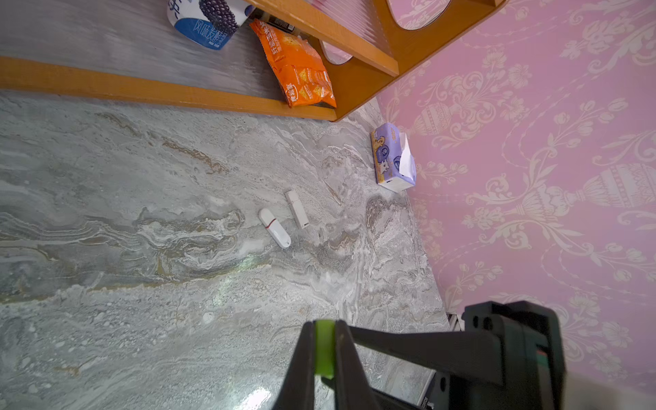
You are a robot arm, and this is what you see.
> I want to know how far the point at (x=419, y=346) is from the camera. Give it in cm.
~11.6cm.
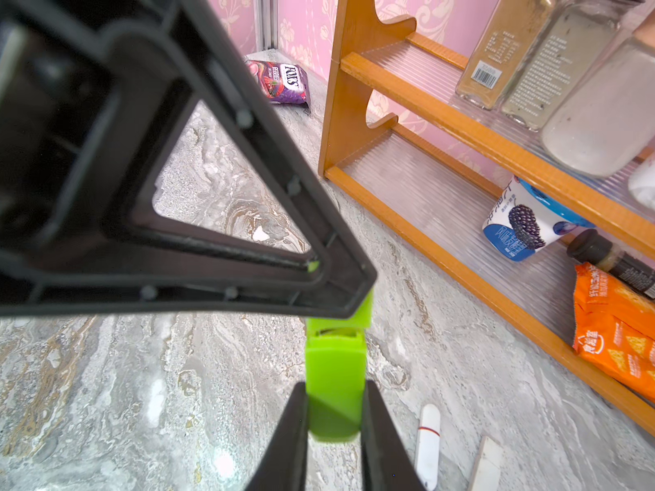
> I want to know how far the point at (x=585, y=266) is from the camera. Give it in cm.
~33.5cm.
